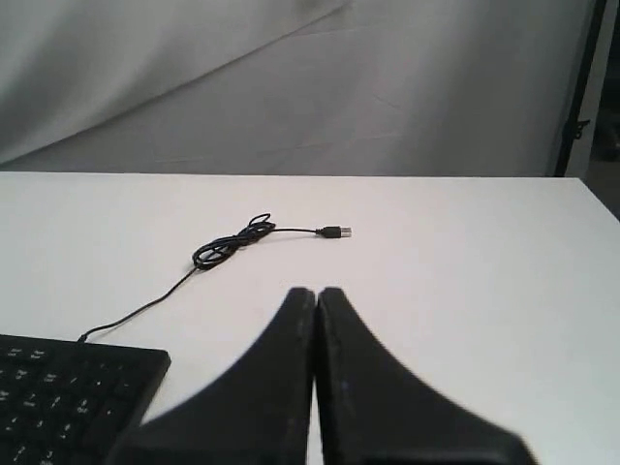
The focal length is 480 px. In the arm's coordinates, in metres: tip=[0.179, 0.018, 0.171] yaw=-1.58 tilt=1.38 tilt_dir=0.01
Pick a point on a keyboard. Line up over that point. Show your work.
Keyboard: pixel (72, 396)
Going straight down, the gripper lands: below the image
Offset right in the image ≈ -0.168 m
Offset up in the image ≈ 0.130 m
Image right, in the arm's axes = (cos(yaw), sin(yaw)) = (cos(-1.58), sin(-1.58)) = (-0.009, -1.000)
Image up, in the arm's axes = (-sin(yaw), cos(yaw)) = (1.000, -0.009)
Move = offset right × image right + offset up × image up = -0.168 × (-0.009, -1.000) + 0.130 × (1.000, -0.009) = (0.132, 0.167) m
Target = tip + move = (0.179, 0.018) + (0.132, 0.167) = (0.311, 0.185) m
Distance to move = √(0.132² + 0.167²) = 0.213 m
Already lined up (within 0.02 m)? 0.213 ≥ 0.02, so no
